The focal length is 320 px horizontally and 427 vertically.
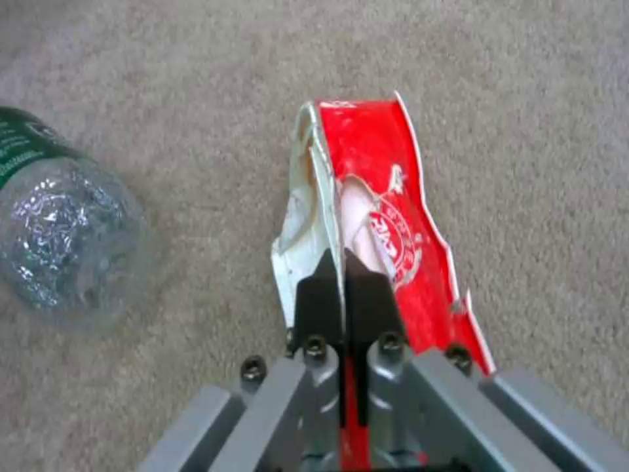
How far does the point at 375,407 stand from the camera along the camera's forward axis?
0.286 ft

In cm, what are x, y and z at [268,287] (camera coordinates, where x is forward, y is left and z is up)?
(17.6, 2.5, -2.3)

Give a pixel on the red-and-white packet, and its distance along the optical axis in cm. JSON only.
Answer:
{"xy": [386, 216], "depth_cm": 14.8}

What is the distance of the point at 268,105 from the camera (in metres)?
0.22

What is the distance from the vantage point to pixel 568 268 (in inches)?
6.94

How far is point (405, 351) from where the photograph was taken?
3.44 inches

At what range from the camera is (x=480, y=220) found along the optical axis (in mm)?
187

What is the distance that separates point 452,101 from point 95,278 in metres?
0.23

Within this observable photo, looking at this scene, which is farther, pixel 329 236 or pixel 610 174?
pixel 610 174

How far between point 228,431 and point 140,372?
0.378 ft

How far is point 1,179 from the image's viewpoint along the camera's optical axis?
134 millimetres

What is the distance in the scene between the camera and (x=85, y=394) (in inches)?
6.22

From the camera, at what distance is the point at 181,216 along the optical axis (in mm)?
191

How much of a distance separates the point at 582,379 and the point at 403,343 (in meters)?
0.13

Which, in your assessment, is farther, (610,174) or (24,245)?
(610,174)

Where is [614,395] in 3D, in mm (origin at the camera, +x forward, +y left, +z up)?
(154, -144, -59)

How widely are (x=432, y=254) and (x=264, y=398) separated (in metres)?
0.11

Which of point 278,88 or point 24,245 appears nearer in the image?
point 24,245
